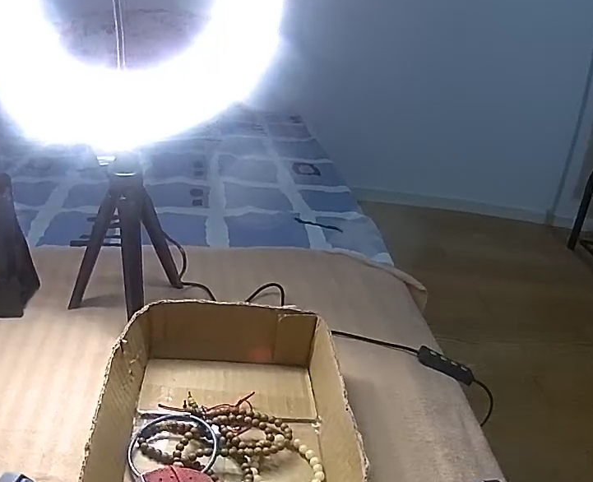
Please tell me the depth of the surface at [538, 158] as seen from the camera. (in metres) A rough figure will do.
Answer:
1.92 metres
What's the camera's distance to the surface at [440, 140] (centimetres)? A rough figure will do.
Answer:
186 centimetres
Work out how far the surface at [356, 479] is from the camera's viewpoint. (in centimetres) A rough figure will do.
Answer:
31 centimetres
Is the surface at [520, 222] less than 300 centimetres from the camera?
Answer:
yes
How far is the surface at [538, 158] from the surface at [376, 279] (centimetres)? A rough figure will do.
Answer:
159 centimetres
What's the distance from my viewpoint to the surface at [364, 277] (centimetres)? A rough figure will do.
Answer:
67 centimetres
